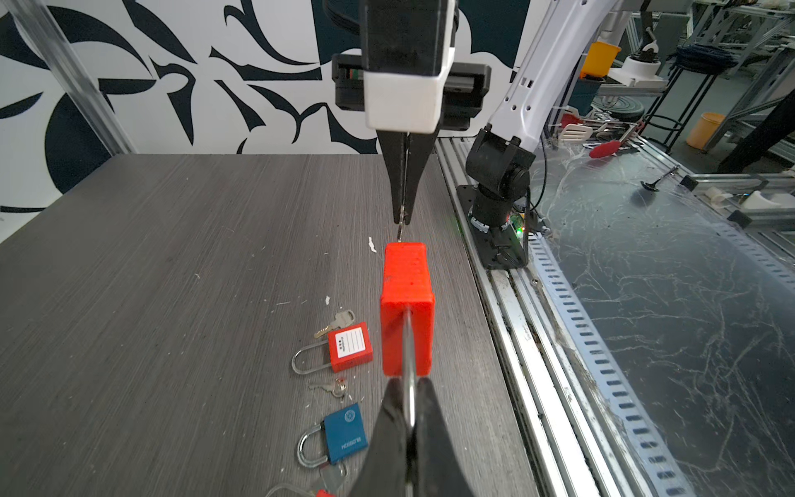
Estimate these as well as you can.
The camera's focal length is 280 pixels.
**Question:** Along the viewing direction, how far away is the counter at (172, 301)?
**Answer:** 363 mm

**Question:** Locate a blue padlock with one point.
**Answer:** (344, 432)

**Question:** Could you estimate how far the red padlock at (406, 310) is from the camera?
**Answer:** 101 mm

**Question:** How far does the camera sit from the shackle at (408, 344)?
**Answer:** 93 mm

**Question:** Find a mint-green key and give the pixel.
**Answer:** No mint-green key in view, so I can't say.

